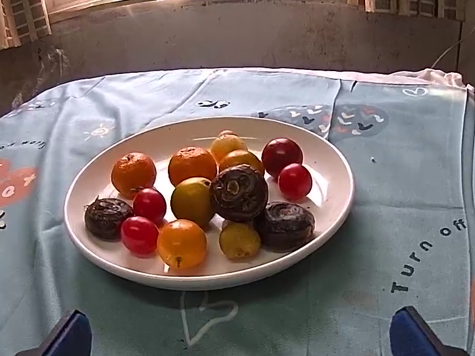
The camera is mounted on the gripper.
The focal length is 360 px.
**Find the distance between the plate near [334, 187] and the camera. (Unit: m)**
about 0.312 m

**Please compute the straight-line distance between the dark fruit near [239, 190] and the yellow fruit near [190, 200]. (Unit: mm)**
about 43 mm

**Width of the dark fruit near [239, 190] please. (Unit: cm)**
about 4.2 cm

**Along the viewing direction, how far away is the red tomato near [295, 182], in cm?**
about 30.7 cm

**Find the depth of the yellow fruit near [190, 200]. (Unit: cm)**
about 27.7 cm

